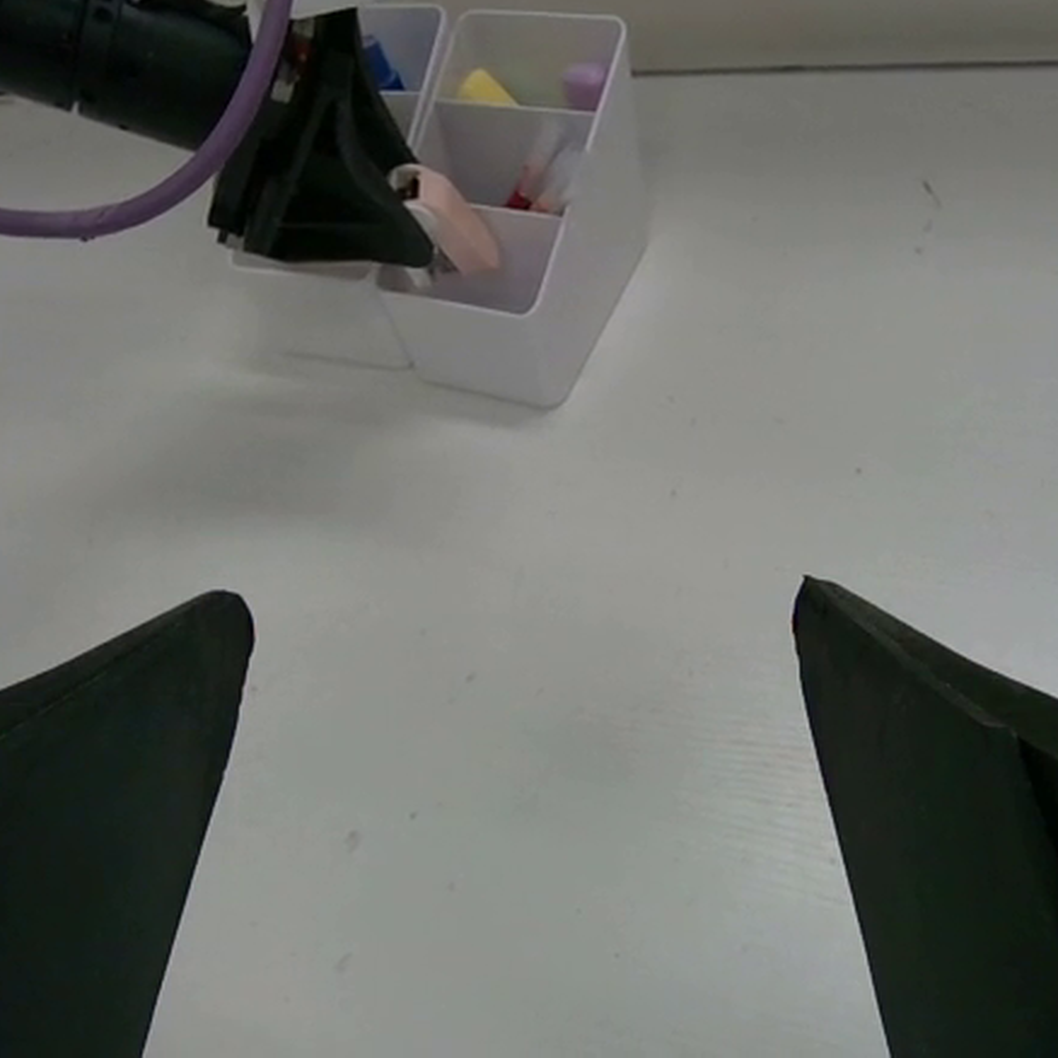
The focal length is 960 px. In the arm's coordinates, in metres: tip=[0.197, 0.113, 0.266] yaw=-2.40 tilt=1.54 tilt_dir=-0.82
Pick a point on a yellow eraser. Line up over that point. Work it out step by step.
Yellow eraser: at (481, 85)
Spot straight below the gripper: (679, 960)
Offset right in the image ≈ -0.056 m
Offset up in the image ≈ 0.388 m
Image right, in the arm's axes = (cos(yaw), sin(yaw)) = (cos(-2.40), sin(-2.40)) = (-0.737, -0.675)
Image up, in the arm's axes = (-sin(yaw), cos(yaw)) = (0.675, -0.737)
Move = offset right · image right + offset up · image up = -0.056 · (-0.737, -0.675) + 0.388 · (0.675, -0.737) = (0.303, -0.248) m
New position = tip + move = (0.197, 0.113) + (0.303, -0.248) = (0.500, -0.135) m
Length of the move = √(0.303² + (-0.248)²) = 0.392 m
Already lined up (within 0.02 m)? 0.392 ≥ 0.02, so no
